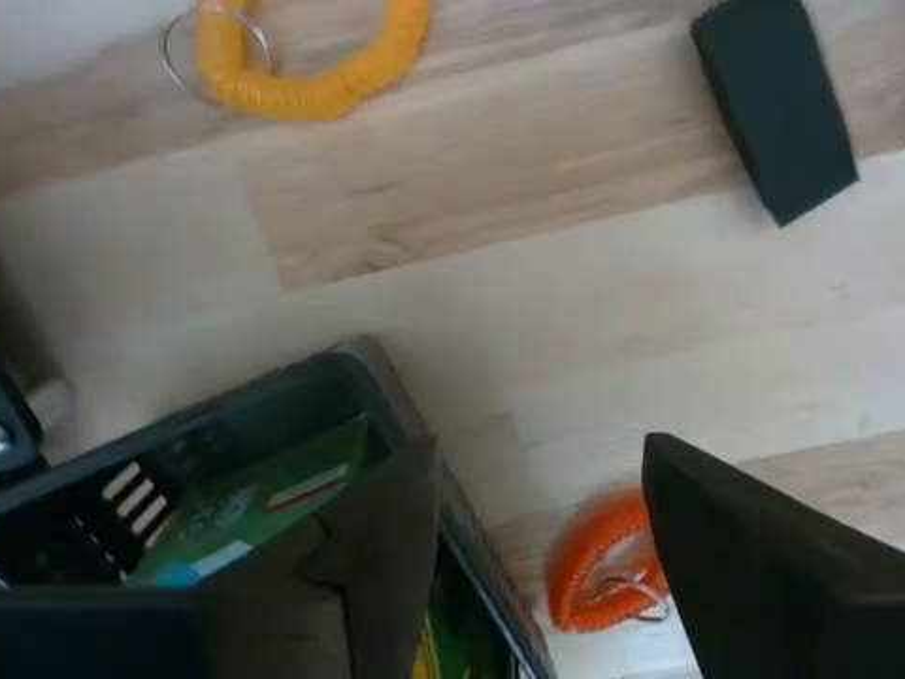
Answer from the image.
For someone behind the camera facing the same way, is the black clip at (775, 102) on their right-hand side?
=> yes
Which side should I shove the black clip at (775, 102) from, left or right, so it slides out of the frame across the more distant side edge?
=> right
